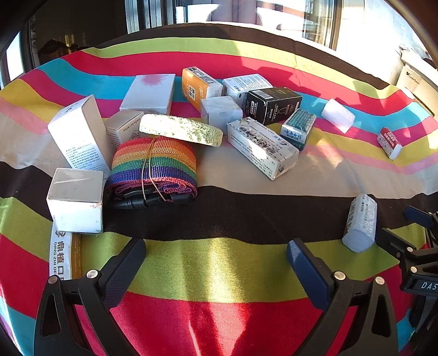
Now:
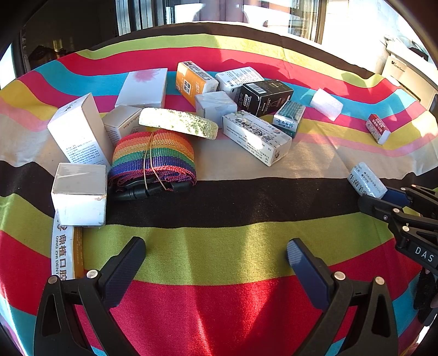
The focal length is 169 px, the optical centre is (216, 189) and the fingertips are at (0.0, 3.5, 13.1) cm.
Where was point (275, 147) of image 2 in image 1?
[279, 161]
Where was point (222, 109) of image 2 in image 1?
[227, 115]
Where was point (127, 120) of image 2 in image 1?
[128, 123]
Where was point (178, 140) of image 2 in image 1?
[179, 149]
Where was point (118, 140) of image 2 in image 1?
[119, 144]
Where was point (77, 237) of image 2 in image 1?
[75, 244]
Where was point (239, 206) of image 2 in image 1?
[238, 222]
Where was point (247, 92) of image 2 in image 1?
[253, 99]
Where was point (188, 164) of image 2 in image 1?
[189, 175]
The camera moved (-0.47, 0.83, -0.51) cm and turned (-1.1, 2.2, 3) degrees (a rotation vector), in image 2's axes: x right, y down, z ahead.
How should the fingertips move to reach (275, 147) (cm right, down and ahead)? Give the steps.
In image 1: (279, 161)
Lens distortion: small
Without the rotation = (279, 161) rotated by (1.1, -2.2, -3) degrees = (270, 155)
Disparity in y = 155 - 147 = 8 px, too small to triangulate
Depth by eye ~ 14.2 cm
Right of the camera ~ 5.3 cm
Down from the camera ~ -3.8 cm
Offset = (right, down, depth) - fingertips = (5.3, -3.8, 14.2) - (0.0, 3.5, 13.1) = (5.3, -7.3, 1.1) cm
Would the fingertips close on that exact spot? no
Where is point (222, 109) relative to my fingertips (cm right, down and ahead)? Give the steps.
In image 1: (227, 115)
Lens distortion: small
Without the rotation = (227, 115) rotated by (1.1, -2.2, -3) degrees = (217, 111)
Disparity in x = 217 - 222 = -5 px, too small to triangulate
Depth by eye ~ 17.4 cm
Right of the camera ~ 0.7 cm
Down from the camera ~ -8.9 cm
Offset = (right, down, depth) - fingertips = (0.7, -8.9, 17.4) - (0.0, 3.5, 13.1) = (0.7, -12.4, 4.3) cm
Would the fingertips close on that exact spot? no
